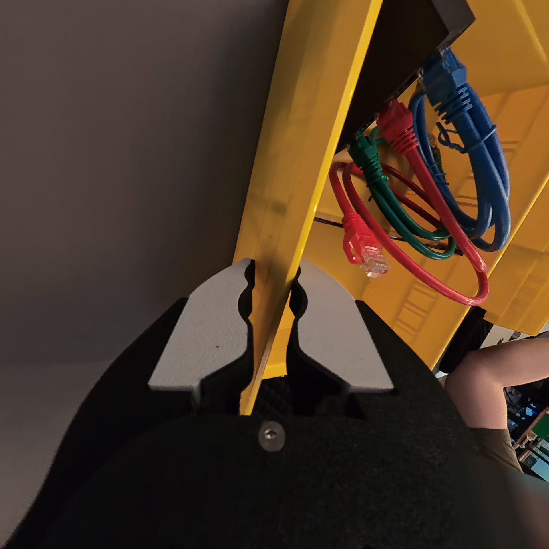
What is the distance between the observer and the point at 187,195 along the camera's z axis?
0.164m

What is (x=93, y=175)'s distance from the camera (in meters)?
0.137

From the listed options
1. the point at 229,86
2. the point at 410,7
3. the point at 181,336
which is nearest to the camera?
the point at 181,336

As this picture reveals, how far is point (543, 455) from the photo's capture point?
3657 mm

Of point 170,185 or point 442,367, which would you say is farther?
point 442,367

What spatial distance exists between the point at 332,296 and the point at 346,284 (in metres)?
0.177

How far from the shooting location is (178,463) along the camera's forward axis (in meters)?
0.045

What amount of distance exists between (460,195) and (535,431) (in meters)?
4.995

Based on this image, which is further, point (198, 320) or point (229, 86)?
point (229, 86)

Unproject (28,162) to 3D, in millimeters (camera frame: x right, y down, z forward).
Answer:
(-131, -60, 123)

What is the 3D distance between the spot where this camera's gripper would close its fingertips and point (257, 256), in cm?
1.0

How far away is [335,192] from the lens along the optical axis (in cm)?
15.6

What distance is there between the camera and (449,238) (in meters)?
0.173

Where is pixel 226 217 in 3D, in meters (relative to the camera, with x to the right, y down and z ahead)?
(-0.038, -0.045, 0.182)

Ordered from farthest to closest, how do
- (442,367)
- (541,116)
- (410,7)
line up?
(442,367), (541,116), (410,7)

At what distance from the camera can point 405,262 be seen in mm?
140

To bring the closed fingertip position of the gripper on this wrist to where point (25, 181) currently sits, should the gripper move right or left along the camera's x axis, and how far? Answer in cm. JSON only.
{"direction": "left", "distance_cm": 13.4}

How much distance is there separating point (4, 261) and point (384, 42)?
23.5 centimetres

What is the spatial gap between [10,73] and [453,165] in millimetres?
313

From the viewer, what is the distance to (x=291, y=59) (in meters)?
0.128

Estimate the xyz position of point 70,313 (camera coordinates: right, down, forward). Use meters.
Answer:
(-0.142, 0.027, 0.161)

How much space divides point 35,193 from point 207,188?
95 millimetres

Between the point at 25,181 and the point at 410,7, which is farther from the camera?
the point at 25,181

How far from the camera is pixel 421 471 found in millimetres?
45

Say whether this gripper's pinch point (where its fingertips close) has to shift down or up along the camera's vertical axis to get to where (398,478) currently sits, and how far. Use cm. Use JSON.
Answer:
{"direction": "down", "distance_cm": 4.7}

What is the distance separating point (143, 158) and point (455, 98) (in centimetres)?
17.2

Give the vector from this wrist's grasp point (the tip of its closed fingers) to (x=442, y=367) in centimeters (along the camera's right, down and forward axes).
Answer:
(40.4, 23.2, 40.8)
